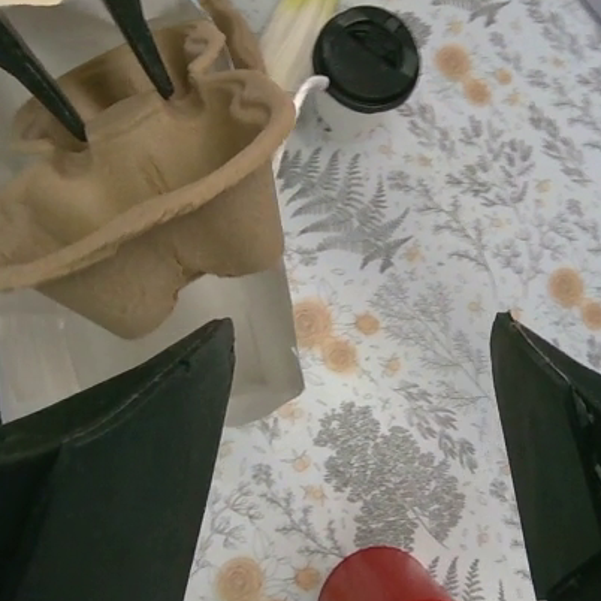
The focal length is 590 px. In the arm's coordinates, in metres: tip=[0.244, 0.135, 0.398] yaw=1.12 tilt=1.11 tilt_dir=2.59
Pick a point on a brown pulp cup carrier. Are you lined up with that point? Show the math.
Brown pulp cup carrier: pixel (160, 204)
Spot straight below the gripper: (281, 374)
Error right in the image ≈ -0.052 m
Error up in the image ≈ 0.029 m
Image right, in the arm's axes = (cos(yaw), sin(yaw)) = (cos(1.12), sin(1.12)) = (0.436, 0.900)
Image up, in the arm's axes = (-sin(yaw), cos(yaw)) = (-0.900, 0.436)
Move = error right × image right + error up × image up = -0.052 × (0.436, 0.900) + 0.029 × (-0.900, 0.436) = (-0.049, -0.034) m
New position = tip + move = (0.244, 0.135) + (-0.049, -0.034) = (0.195, 0.101) m
Length of the move = √((-0.049)² + (-0.034)²) = 0.060 m
Lined up (within 0.02 m)? 0.060 ≥ 0.02, so no
